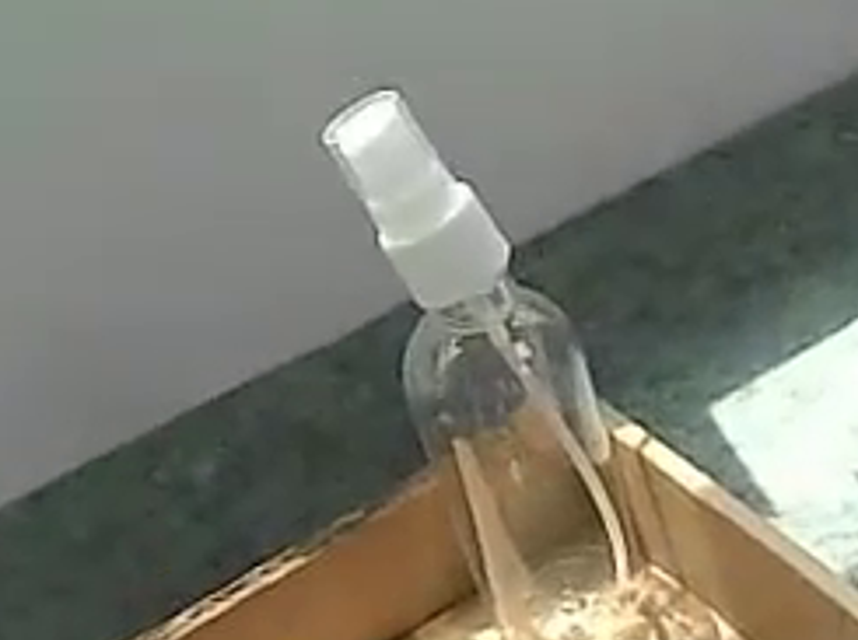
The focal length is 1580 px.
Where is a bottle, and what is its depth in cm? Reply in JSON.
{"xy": [502, 396], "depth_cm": 35.0}
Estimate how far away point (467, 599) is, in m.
0.41
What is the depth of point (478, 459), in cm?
35.9
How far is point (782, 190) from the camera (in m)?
0.53
